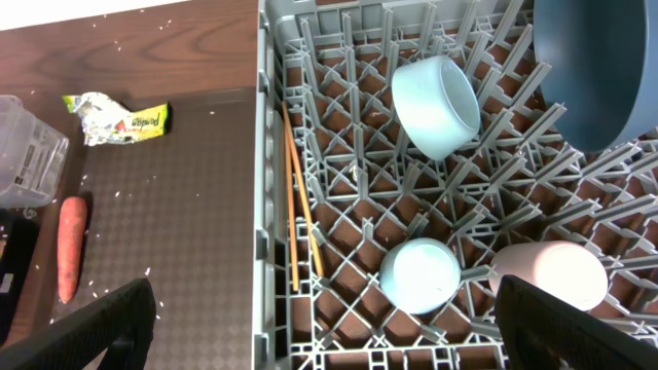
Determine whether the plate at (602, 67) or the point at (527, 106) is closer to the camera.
the plate at (602, 67)
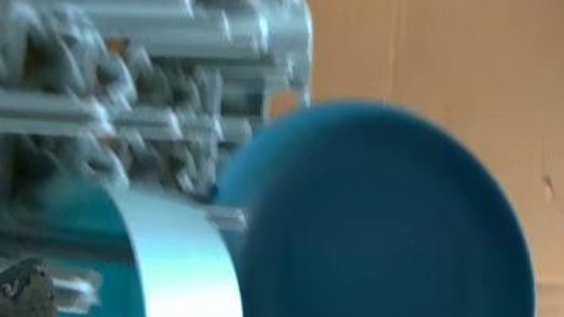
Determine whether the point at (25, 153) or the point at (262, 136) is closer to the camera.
the point at (25, 153)
